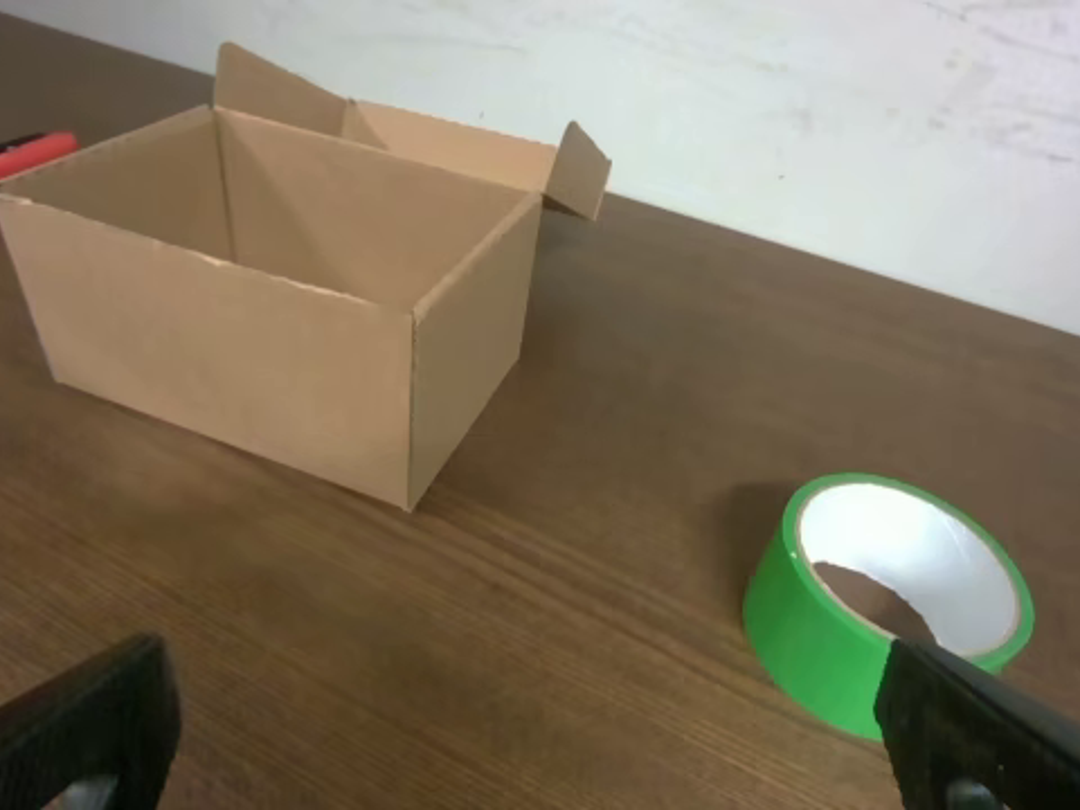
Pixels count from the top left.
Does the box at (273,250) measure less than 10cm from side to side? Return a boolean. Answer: false
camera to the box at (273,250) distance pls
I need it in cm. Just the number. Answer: 43.3
